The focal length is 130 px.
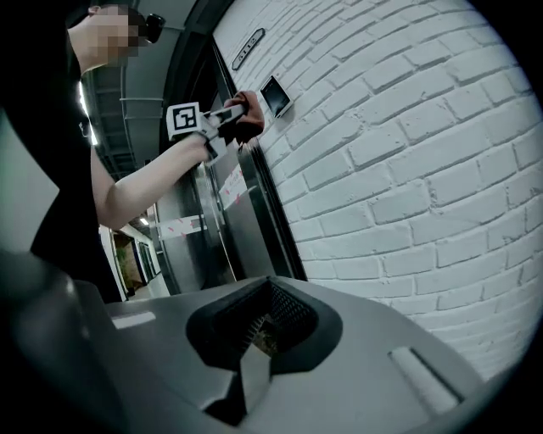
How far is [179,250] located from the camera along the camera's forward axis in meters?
1.54

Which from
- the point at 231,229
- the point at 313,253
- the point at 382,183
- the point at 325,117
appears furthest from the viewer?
the point at 231,229

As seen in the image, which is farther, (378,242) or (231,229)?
(231,229)

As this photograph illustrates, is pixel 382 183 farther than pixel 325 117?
No

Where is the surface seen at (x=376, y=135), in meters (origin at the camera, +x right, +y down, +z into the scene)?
(0.208, -0.160, 0.189)

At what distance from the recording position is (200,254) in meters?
1.71

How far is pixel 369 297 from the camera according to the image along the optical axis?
245 millimetres

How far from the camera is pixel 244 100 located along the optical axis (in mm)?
264

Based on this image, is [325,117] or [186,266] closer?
[325,117]

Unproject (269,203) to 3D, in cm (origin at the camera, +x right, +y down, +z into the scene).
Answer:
(-0.8, -3.5, 39.7)

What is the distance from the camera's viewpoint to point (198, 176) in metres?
2.01

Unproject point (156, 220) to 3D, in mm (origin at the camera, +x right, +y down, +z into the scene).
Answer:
(-1614, 79, 1439)

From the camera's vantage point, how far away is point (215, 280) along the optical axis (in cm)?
172.5

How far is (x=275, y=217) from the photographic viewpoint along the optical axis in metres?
0.39

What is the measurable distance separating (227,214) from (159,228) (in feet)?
3.96

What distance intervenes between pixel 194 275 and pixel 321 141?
206.7cm

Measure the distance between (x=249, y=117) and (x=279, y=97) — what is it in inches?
4.97

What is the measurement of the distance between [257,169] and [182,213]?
6.099 feet

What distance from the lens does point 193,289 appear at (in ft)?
4.95

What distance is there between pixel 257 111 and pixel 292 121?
0.10 m

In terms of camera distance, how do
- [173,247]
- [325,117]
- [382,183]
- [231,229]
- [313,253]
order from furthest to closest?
[173,247] > [231,229] > [313,253] > [325,117] > [382,183]

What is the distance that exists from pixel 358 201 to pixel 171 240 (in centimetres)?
206.6

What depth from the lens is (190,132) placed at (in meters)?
0.22
